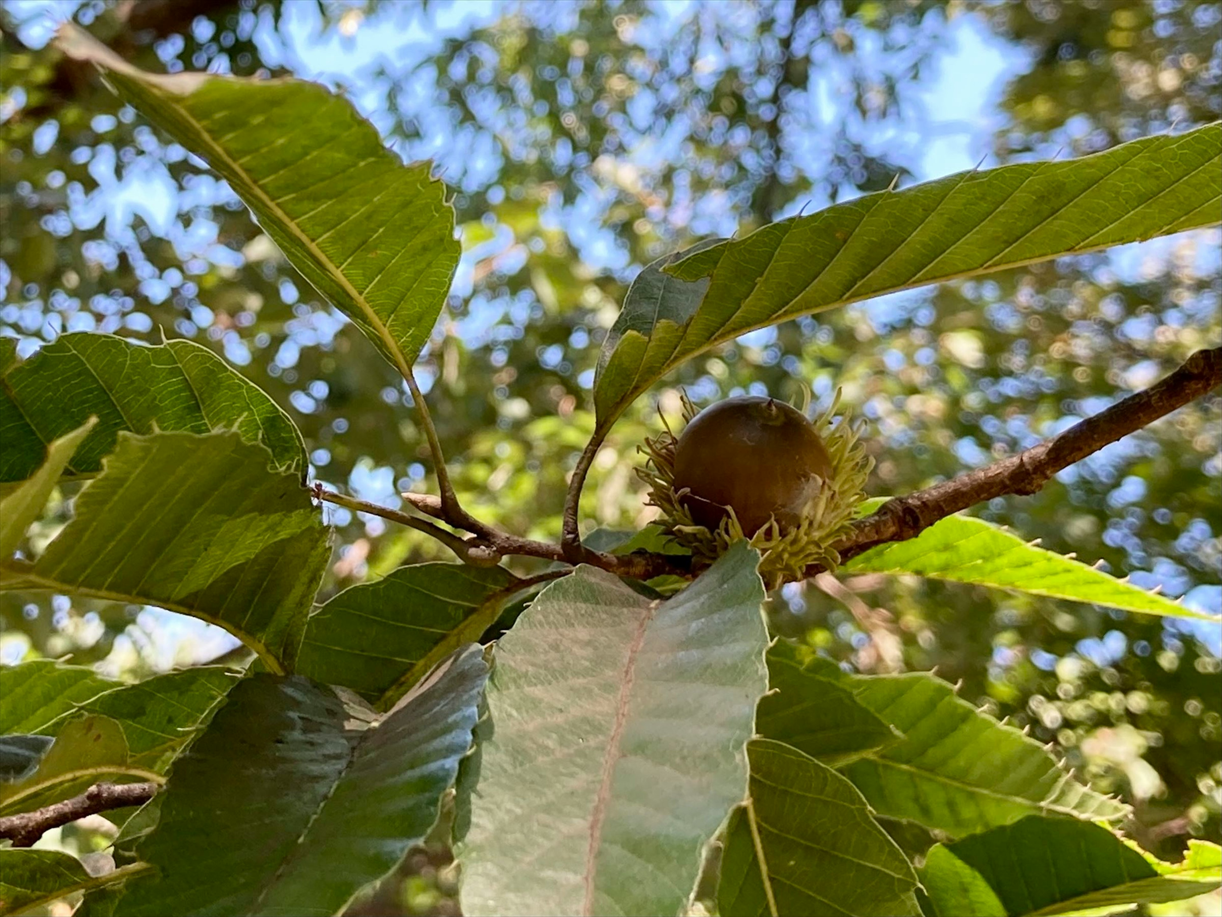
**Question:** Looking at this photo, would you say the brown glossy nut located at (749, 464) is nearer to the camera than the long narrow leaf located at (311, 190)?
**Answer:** No.

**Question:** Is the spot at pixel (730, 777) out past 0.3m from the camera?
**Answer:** No.

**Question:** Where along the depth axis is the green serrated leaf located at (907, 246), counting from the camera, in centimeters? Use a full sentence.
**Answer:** The green serrated leaf located at (907, 246) appears at a camera distance of 17.5cm.

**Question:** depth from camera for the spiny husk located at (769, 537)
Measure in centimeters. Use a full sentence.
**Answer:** Measured from the camera, the spiny husk located at (769, 537) is 18.9cm away.

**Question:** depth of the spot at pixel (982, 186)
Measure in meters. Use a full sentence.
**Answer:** Seen from the camera, the spot at pixel (982, 186) lies at a depth of 0.169m.

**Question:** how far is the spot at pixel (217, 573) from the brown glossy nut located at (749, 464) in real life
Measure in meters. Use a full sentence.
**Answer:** Measured point to point, the brown glossy nut located at (749, 464) and the spot at pixel (217, 573) are 0.070m apart.

